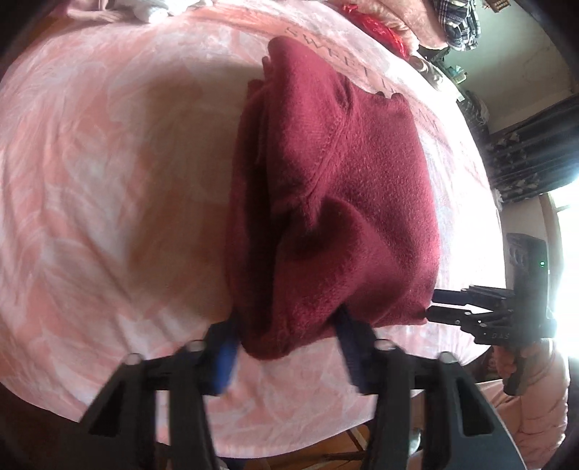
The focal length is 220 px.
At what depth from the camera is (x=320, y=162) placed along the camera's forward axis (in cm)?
13.5

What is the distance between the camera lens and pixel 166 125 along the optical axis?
155mm

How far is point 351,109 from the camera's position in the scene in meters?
0.18

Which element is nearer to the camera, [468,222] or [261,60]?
[261,60]

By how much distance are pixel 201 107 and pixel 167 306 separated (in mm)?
178

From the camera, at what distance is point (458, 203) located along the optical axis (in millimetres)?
355

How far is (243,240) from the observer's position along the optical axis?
0.14 meters

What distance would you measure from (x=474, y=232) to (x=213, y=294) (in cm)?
53.3

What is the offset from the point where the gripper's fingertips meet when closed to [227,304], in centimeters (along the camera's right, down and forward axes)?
(-4.5, 0.9, 2.6)

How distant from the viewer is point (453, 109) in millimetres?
575

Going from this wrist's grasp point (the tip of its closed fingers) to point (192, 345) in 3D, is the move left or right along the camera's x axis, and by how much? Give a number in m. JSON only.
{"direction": "left", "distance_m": 0.038}

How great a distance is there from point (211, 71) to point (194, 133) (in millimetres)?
98

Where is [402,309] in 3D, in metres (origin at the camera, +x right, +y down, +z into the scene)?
(0.105, 0.059, 0.180)

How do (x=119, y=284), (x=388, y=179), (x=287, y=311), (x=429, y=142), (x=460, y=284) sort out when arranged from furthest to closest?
(x=429, y=142) > (x=460, y=284) > (x=388, y=179) > (x=119, y=284) > (x=287, y=311)

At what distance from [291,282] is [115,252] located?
12.9cm

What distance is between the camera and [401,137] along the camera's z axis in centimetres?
20.6

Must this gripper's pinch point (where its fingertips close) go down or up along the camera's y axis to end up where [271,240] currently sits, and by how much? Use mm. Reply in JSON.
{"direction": "up", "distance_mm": 38}

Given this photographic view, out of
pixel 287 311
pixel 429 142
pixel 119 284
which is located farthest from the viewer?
pixel 429 142

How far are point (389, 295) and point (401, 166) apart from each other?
0.410ft

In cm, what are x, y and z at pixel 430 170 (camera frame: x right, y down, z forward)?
(25.0, -13.3, 31.9)

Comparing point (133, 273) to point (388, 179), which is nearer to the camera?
point (133, 273)

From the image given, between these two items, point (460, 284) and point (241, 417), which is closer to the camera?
point (241, 417)

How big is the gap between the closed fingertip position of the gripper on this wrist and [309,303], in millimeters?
28

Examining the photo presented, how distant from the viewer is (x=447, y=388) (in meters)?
0.05

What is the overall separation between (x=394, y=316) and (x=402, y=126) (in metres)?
0.21

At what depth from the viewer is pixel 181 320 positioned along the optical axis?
0.460 feet

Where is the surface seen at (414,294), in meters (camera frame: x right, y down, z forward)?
(0.117, 0.045, 0.181)
